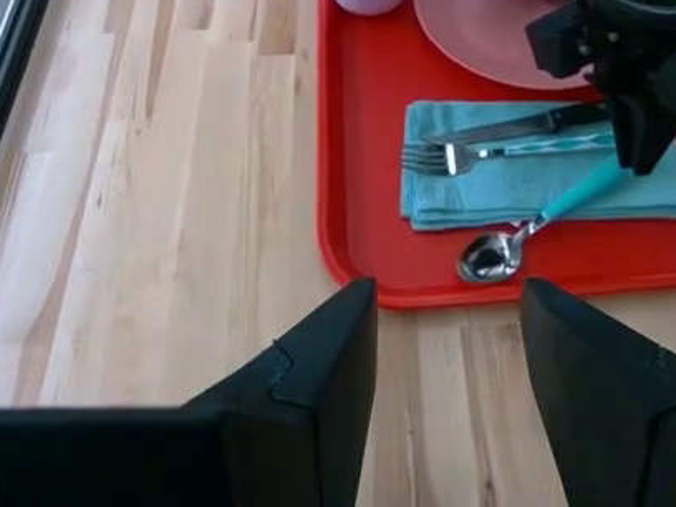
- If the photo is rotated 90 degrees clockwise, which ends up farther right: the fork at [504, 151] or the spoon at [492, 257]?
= the fork
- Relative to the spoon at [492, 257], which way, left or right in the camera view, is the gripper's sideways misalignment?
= left
